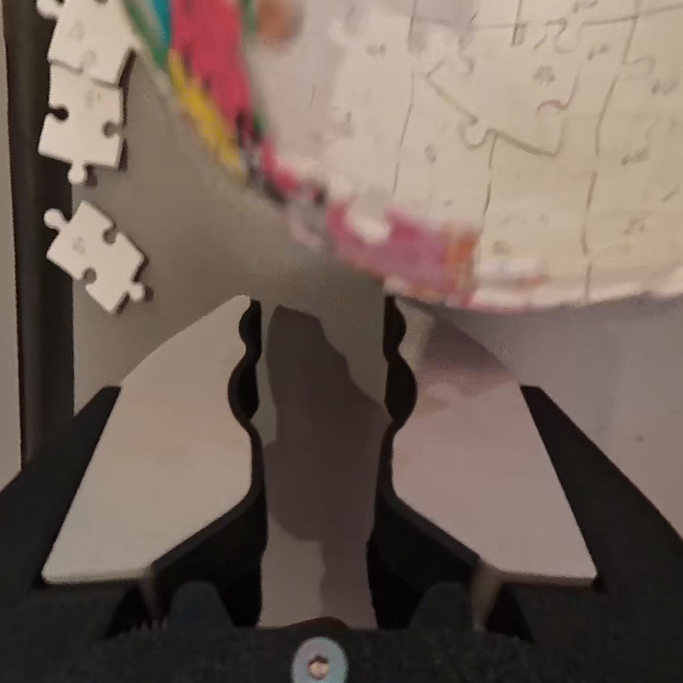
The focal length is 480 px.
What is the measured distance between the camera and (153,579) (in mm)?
61

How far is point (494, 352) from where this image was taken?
15.8 cm

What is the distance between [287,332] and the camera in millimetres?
164

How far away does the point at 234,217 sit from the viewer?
15.9cm

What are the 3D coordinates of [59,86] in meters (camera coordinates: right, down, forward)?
(-0.093, -0.084, 0.153)

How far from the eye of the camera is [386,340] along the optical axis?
0.397 feet

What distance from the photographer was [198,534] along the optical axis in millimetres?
66

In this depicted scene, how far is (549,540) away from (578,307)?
10.3 centimetres

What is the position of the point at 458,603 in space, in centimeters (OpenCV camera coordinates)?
(1.4, 3.2, 5.8)

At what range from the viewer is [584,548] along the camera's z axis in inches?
2.60

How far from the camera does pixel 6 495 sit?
0.230 feet

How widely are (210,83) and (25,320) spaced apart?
0.553 feet

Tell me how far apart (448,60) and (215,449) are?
0.250 ft

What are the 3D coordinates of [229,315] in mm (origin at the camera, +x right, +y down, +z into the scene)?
(-27, -6, 114)

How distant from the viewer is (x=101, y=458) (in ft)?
0.252
